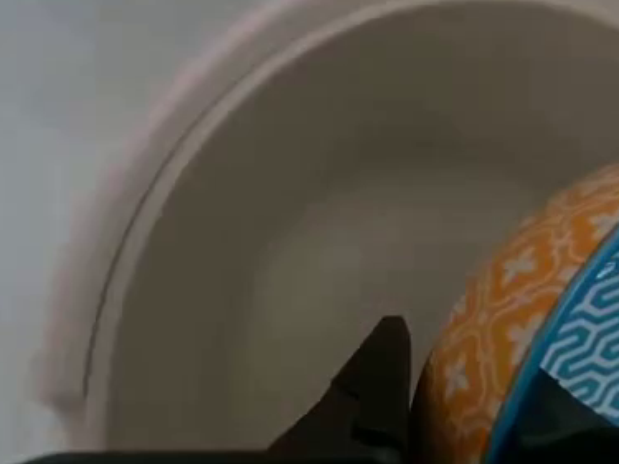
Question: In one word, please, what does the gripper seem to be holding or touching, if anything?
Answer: Bowl

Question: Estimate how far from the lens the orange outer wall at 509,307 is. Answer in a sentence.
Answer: The depth at the orange outer wall at 509,307 is 2.9 in.

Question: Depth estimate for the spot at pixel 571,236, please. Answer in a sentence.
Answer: The spot at pixel 571,236 sits 2.9 in from the camera.

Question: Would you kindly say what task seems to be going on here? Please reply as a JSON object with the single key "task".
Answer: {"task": "moving a bowl over or into a larger round container"}

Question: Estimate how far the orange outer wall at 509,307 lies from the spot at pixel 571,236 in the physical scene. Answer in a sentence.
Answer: Between the spot at pixel 571,236 and the orange outer wall at 509,307, the distance is 0.5 in.

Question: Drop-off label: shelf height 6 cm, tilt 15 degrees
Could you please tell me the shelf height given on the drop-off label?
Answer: The shelf height on the label is 6 cm.

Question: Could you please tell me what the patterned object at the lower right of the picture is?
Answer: It looks like a bowl with a patterned outside and inside.

